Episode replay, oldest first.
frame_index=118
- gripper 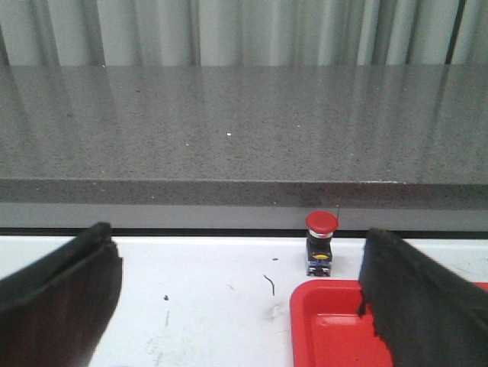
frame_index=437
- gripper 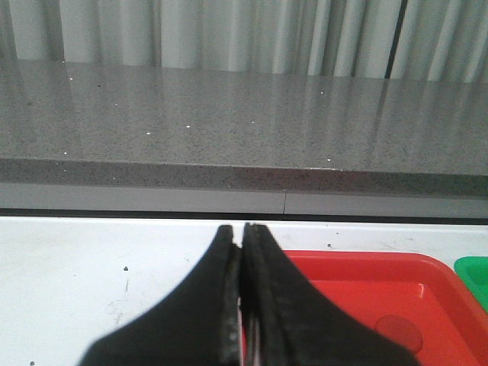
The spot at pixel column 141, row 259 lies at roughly 0.498 meters from the camera.
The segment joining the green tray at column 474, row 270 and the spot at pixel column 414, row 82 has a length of 0.778 meters.
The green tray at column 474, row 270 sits 0.483 meters from the camera.
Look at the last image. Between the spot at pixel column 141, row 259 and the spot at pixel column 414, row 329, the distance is 0.333 meters.
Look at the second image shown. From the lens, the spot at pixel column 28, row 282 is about 0.450 meters away.
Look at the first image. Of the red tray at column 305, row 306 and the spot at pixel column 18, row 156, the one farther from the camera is the spot at pixel column 18, row 156.
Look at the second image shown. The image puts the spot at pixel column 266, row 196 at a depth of 0.577 meters.
